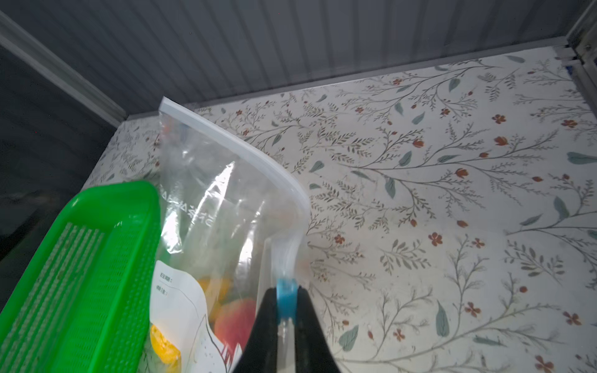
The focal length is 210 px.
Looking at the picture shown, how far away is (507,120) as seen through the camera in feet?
1.054

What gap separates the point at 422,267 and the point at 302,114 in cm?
34.5

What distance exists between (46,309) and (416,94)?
2.604ft

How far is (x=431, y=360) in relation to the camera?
23.6 cm

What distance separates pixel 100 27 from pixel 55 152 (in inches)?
14.74

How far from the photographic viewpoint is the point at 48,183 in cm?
60.1

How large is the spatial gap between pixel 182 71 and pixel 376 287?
25.70 inches

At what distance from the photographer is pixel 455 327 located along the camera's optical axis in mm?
241

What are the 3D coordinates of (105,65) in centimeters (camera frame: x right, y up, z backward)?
(-51.5, 30.9, -59.4)

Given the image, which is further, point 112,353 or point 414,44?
point 414,44

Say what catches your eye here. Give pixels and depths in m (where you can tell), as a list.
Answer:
- zipper strip (246,145)
- green perforated tray (81,258): 0.446 m

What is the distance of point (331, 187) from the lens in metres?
0.368

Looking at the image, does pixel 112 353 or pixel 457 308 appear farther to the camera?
pixel 112 353

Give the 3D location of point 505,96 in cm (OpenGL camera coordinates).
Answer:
(35.2, 12.9, -33.9)

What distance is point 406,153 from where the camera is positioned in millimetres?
351

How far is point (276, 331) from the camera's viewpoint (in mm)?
72

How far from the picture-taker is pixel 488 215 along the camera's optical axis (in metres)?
0.277

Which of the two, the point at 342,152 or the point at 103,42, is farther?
the point at 103,42
